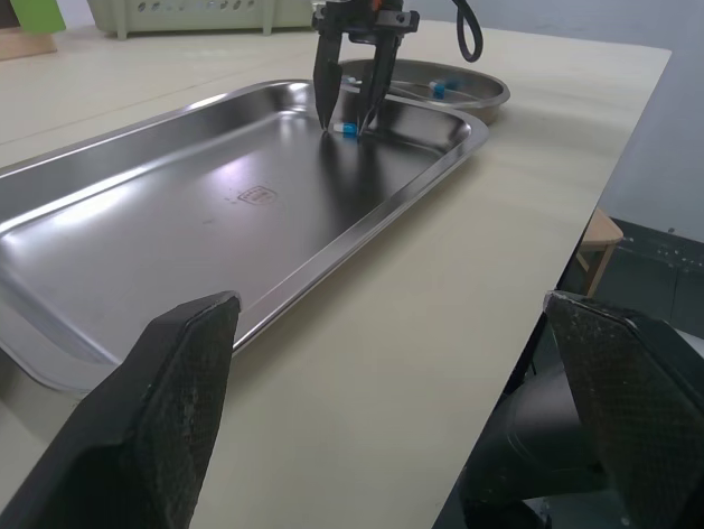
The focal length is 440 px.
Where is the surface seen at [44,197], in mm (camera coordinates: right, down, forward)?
(-181, -39, 258)

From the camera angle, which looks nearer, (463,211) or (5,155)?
(463,211)

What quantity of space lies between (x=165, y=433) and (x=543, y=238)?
22.3cm

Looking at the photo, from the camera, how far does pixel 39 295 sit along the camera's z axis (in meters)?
0.200

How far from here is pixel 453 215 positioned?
25.5 centimetres

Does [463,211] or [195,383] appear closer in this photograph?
[195,383]

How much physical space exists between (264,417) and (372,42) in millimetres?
280

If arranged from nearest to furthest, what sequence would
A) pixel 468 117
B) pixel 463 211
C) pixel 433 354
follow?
pixel 433 354, pixel 463 211, pixel 468 117

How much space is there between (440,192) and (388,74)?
11.4cm

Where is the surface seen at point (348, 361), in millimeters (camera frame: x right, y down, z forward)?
(-1, 37, 171)

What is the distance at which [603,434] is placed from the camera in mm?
79

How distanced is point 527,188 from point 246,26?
583 millimetres

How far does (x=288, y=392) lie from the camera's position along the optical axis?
15.9 centimetres

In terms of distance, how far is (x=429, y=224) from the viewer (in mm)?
247

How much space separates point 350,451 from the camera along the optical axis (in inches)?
5.59

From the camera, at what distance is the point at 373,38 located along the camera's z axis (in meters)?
0.318

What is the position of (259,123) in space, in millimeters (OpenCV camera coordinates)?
(-78, -118, 369)

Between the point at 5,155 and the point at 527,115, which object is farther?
the point at 527,115

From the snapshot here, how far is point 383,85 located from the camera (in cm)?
33.0

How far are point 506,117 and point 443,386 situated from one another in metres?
0.315

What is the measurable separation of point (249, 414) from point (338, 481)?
0.039 metres

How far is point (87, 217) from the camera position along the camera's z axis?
25.3cm

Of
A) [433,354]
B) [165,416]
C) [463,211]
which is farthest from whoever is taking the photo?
[463,211]
